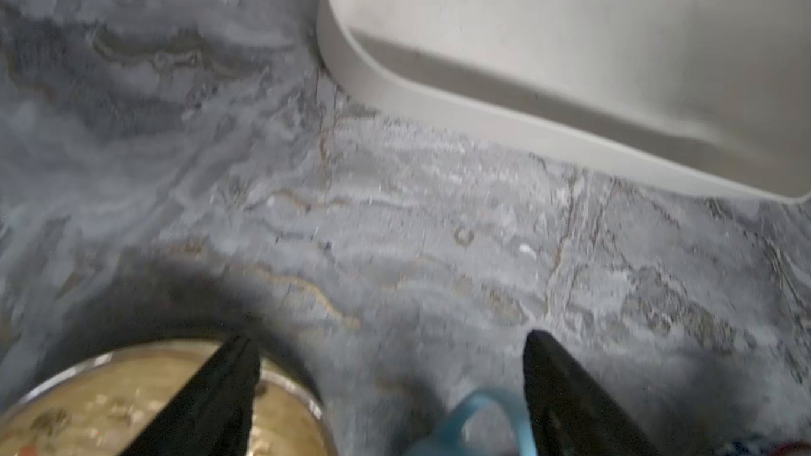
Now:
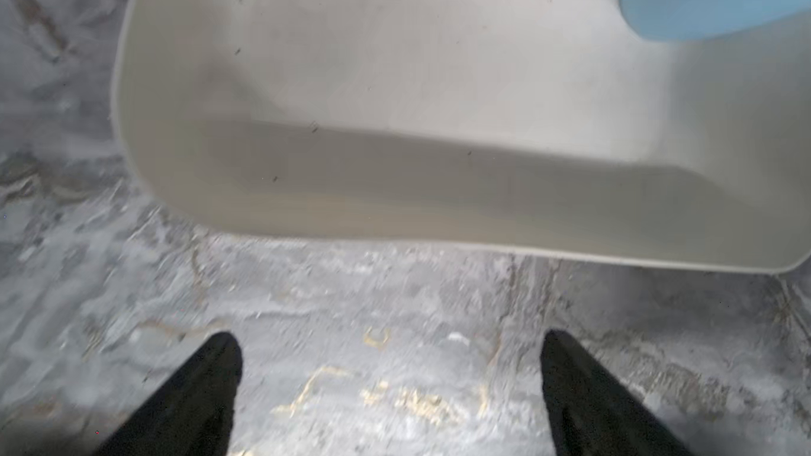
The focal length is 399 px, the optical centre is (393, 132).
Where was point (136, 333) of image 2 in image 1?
[272, 198]
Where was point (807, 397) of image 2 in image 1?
[795, 348]
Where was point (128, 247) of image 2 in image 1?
[269, 125]
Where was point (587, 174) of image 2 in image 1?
[630, 131]
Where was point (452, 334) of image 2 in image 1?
[523, 246]
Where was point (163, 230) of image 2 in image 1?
[298, 115]
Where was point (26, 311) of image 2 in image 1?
[184, 163]
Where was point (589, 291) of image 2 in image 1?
[629, 229]
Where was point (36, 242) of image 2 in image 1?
[196, 106]
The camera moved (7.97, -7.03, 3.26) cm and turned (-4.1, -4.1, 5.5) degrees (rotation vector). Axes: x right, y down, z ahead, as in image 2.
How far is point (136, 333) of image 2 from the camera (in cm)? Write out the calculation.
Match in image 1: (272, 198)
Lens distortion: small, but non-square pixels can throw off triangulation
Depth by eye ~ 20.0 cm
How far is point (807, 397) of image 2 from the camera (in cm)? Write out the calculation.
Match in image 1: (795, 348)
Lens distortion: small, but non-square pixels can throw off triangulation
Depth by eye ~ 30.1 cm
